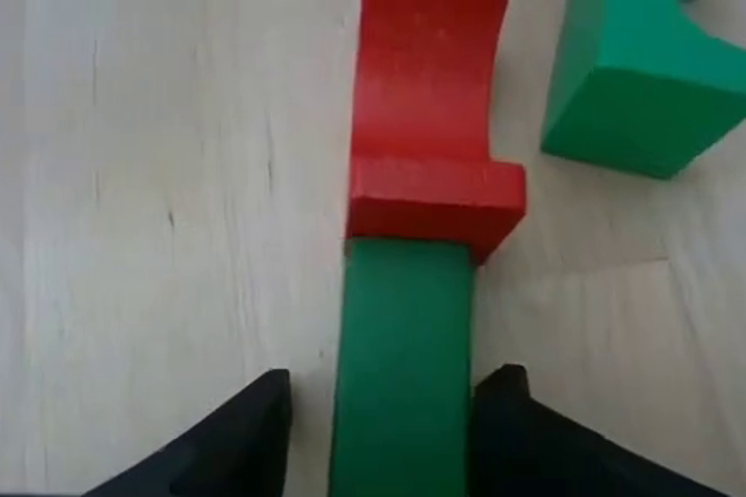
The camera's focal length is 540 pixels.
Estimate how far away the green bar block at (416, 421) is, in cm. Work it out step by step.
True size ≈ 2.1 cm
Opposite edges: (335, 417), (466, 424)
Size in pixels = √((466 - 335)² + (424 - 417)²) = 131 px
Depth = focal length · true size / size in pixels = 540 · 2.1 / 131 = 8.7 cm
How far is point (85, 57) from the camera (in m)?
0.12
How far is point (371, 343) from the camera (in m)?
0.09
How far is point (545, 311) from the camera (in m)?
0.11
